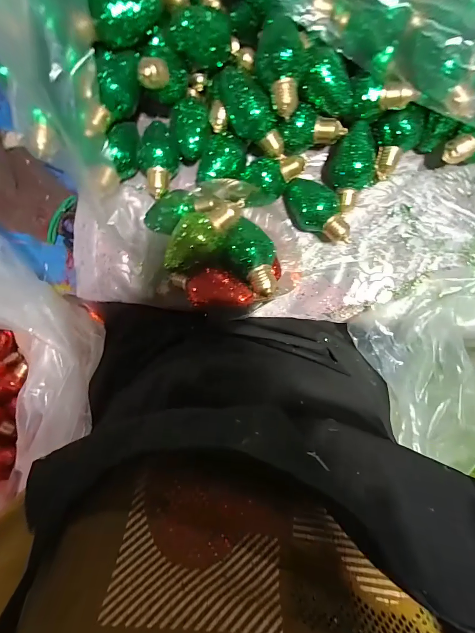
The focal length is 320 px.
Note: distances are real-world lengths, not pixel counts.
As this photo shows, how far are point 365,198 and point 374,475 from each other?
354 millimetres

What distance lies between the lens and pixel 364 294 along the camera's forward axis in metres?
0.413

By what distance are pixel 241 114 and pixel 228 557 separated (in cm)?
38.7

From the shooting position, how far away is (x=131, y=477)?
0.159 metres

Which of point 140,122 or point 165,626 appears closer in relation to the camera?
point 165,626

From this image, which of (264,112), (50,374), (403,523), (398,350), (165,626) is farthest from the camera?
(50,374)

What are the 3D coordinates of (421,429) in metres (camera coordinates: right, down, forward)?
(0.215, 0.131, 0.369)

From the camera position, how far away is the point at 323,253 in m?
0.411

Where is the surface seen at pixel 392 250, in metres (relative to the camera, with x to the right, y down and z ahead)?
(0.199, -0.085, 0.408)

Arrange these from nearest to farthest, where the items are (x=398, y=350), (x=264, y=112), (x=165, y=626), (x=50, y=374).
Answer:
(x=165, y=626) < (x=264, y=112) < (x=398, y=350) < (x=50, y=374)

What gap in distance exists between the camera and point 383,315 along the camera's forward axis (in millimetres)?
398

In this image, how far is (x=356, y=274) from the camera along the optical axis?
41.1cm

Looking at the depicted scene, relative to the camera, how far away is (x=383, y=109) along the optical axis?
35.6 centimetres

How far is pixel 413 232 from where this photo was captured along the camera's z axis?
0.409 m

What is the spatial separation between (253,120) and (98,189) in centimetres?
20.2

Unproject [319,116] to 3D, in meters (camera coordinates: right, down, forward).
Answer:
(0.095, -0.232, 0.368)

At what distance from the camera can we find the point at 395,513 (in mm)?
147

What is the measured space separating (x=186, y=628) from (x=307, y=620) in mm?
46

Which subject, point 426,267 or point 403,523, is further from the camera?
point 426,267

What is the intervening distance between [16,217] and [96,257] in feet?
0.390

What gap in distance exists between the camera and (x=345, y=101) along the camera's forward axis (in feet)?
1.167

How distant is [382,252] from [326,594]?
372mm
